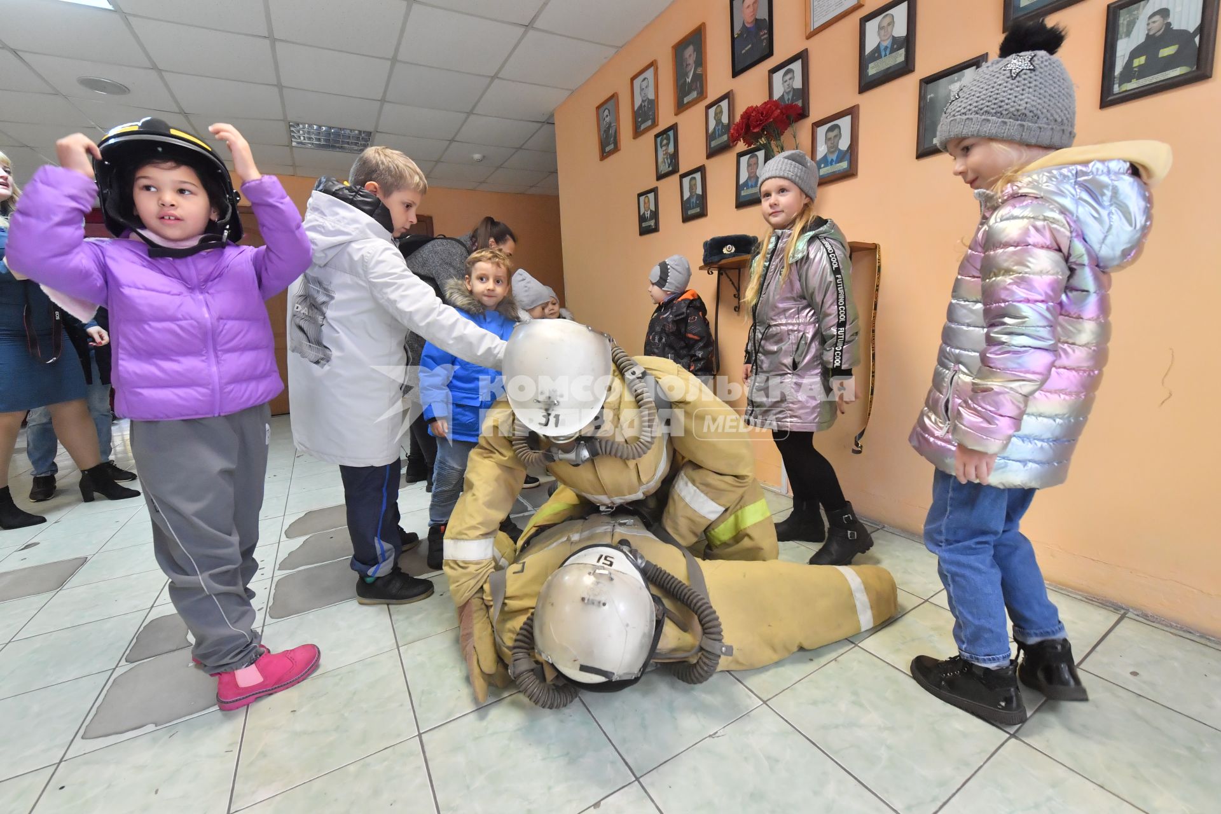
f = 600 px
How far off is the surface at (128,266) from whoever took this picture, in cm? 99.2 centimeters
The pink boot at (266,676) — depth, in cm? 117.1 centimeters
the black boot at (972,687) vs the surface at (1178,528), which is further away the surface at (1178,528)
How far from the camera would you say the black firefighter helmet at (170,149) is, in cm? 99.2 centimeters
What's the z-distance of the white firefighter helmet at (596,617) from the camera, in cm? 93.8 centimeters
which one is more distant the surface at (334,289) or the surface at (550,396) the surface at (334,289)
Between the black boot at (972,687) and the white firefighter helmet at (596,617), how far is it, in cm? 67.8 centimeters
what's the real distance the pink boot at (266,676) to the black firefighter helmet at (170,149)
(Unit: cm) 97.0 centimeters
